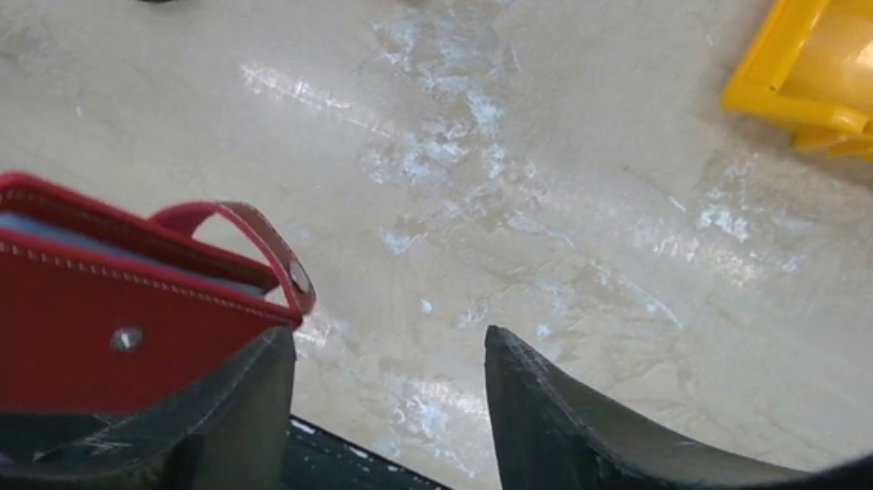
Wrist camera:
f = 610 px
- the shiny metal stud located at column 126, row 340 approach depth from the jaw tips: 0.3 inches
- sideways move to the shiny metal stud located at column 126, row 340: Left 2.8 inches
